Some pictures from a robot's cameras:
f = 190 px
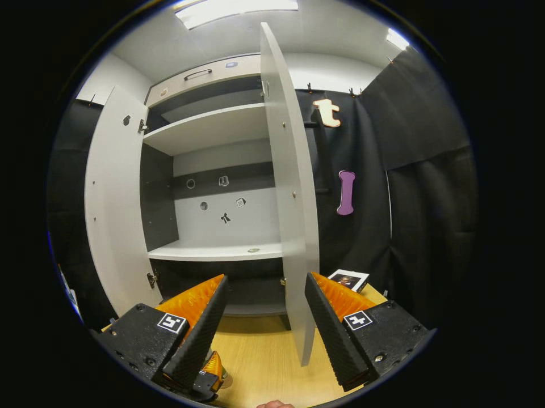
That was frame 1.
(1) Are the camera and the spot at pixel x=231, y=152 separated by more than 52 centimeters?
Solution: Yes.
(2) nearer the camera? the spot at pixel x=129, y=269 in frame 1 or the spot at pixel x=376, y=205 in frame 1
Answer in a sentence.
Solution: The spot at pixel x=129, y=269 in frame 1 is nearer.
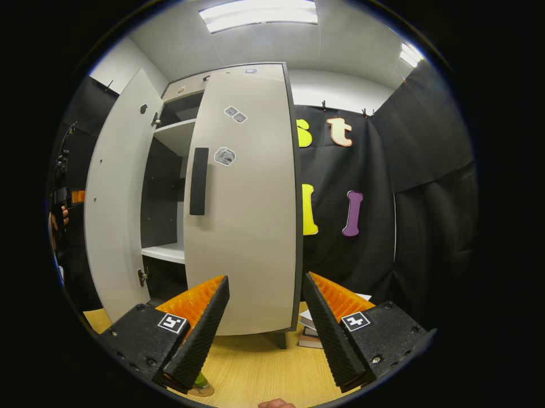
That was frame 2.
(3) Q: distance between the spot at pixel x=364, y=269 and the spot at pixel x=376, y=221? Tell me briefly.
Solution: 44.0 centimeters
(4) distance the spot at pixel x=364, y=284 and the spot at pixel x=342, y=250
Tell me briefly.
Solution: 40.4 centimeters or so.
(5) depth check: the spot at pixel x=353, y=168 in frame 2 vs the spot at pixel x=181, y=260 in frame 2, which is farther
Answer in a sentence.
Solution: The spot at pixel x=353, y=168 in frame 2 lies farther out.
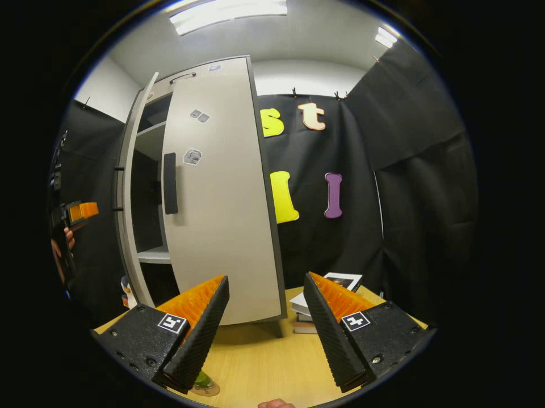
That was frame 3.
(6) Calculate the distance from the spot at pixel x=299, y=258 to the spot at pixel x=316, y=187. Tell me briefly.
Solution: Estimated: 60.0 centimeters.
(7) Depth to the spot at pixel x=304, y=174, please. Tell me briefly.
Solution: Somewhere near 132.0 centimeters.
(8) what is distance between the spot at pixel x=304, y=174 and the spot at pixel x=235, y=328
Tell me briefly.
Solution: Estimated: 117.7 centimeters.
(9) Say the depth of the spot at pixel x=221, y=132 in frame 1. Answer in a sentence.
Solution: It's about 73.5 centimeters away.
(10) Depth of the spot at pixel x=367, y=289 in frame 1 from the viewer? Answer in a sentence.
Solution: It's about 68.8 centimeters away.
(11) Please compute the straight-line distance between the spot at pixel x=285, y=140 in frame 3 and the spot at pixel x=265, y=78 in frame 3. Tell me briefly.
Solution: Roughly 127.9 centimeters.
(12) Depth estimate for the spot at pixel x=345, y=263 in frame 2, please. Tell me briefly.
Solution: Somewhere near 123.3 centimeters.
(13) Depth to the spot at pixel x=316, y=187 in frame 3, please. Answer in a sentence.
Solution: That's 132.6 centimeters.
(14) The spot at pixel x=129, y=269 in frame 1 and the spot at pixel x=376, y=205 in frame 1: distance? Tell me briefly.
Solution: Somewhere around 170.4 centimeters.
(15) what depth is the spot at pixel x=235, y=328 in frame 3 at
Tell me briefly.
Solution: 52.9 centimeters or so.
